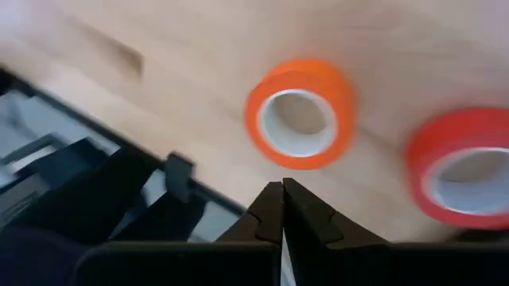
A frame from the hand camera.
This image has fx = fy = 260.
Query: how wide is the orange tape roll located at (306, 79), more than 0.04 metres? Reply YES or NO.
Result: YES
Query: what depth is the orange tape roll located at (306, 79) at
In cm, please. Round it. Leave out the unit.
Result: 13
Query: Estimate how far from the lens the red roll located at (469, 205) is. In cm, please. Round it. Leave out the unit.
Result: 13
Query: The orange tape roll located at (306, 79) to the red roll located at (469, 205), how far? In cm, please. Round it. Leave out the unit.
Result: 11
